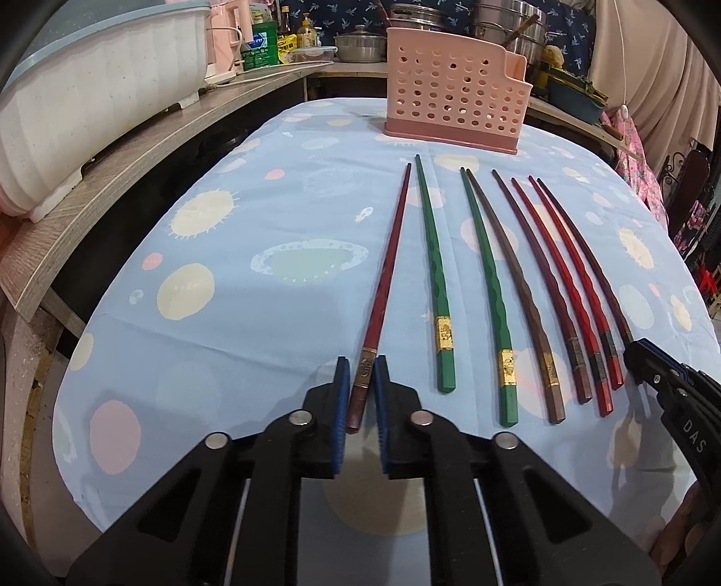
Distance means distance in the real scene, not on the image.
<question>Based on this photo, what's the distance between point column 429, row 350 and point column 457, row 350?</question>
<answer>That's roughly 1.5 centimeters.</answer>
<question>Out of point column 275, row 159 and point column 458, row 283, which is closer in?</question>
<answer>Point column 458, row 283, by the look of it.</answer>
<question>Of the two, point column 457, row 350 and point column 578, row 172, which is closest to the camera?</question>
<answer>That would be point column 457, row 350.</answer>
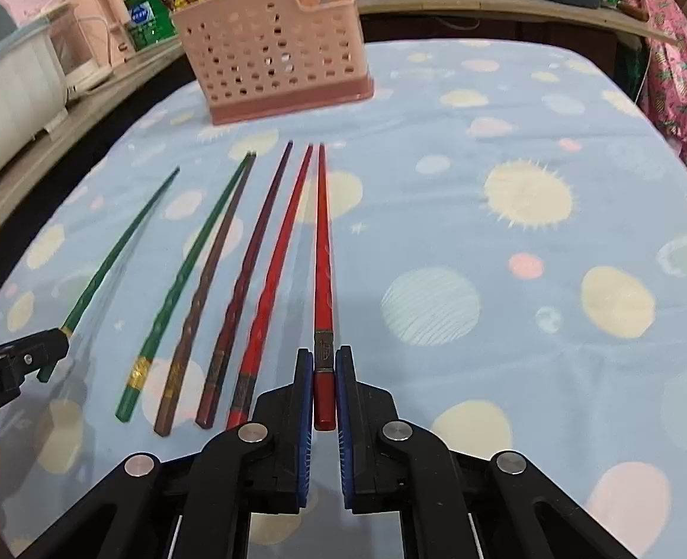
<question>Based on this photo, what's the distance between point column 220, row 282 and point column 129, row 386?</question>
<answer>That's roughly 8.5 centimeters.</answer>
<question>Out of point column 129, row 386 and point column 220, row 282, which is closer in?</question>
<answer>Point column 129, row 386, by the look of it.</answer>
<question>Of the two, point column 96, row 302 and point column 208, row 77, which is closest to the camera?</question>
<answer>That would be point column 96, row 302.</answer>
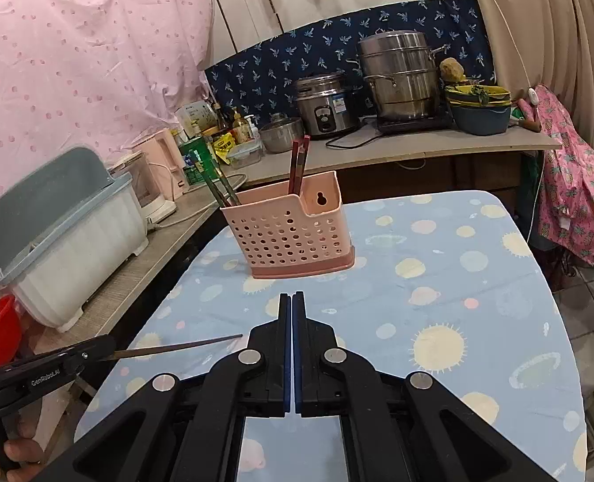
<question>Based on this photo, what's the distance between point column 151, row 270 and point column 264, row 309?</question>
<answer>That's roughly 26.9 centimeters.</answer>
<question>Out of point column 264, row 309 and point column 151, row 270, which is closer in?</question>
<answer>Point column 264, row 309, by the look of it.</answer>
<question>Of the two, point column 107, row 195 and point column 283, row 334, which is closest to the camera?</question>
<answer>That would be point column 283, row 334.</answer>
